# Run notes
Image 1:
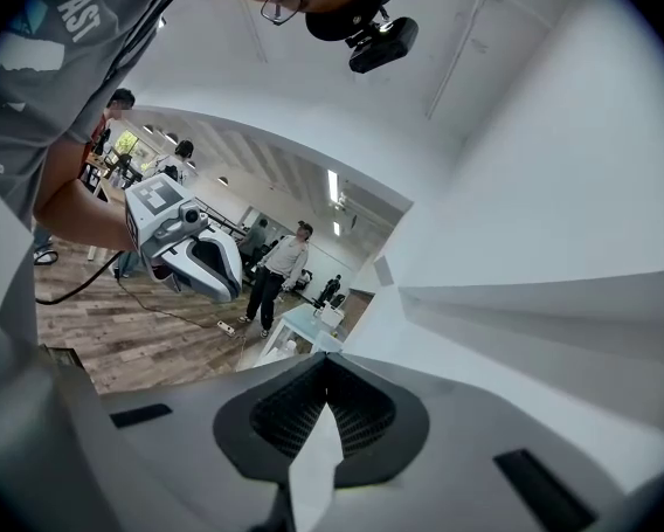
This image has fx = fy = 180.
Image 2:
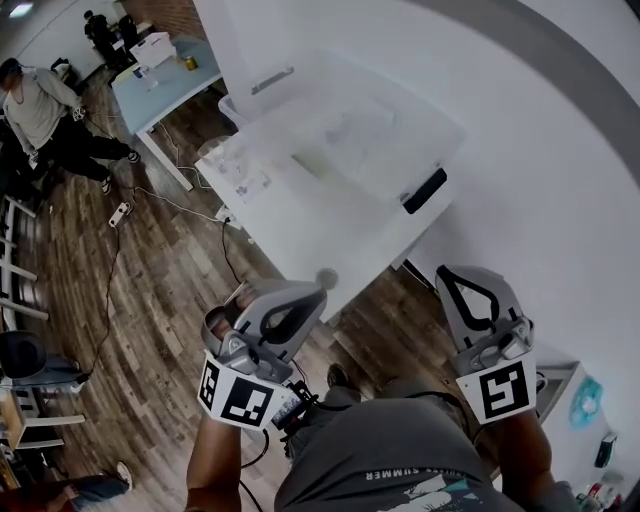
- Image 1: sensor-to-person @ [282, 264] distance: 2484 mm
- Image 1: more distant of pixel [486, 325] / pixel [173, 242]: pixel [486, 325]
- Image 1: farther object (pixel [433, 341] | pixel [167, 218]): pixel [433, 341]
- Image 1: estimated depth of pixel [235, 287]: 180 mm
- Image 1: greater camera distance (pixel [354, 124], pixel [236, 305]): pixel [236, 305]
